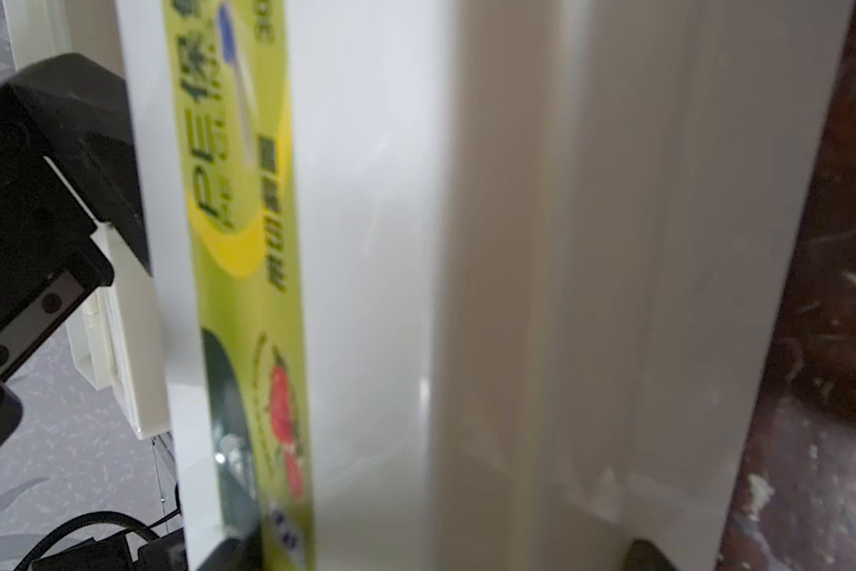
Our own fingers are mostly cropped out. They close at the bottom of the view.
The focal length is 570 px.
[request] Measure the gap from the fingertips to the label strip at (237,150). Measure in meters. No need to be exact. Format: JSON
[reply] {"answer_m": 0.07}
